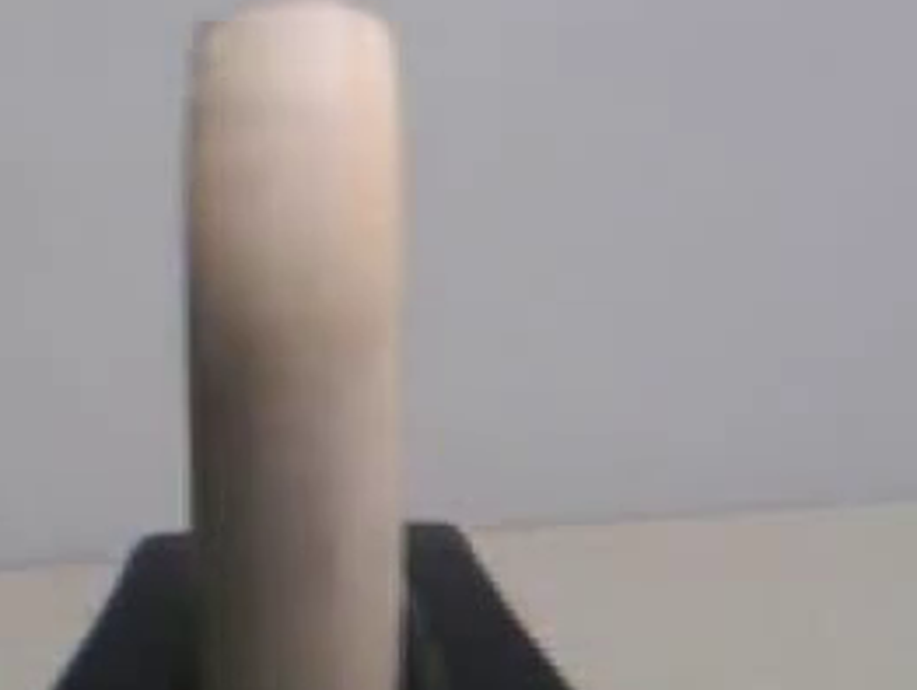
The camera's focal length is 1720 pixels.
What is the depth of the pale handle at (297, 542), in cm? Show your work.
True size ≈ 1.1 cm
Edges: (189, 544), (403, 542)
Size in pixels = sqrt((403 - 189)^2 + (544 - 542)^2) = 214 px
Depth = focal length * true size / size in pixels = 1720 * 1.1 / 214 = 8.8 cm
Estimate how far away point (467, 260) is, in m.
0.537
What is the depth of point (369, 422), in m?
0.082
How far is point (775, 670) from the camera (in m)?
0.473
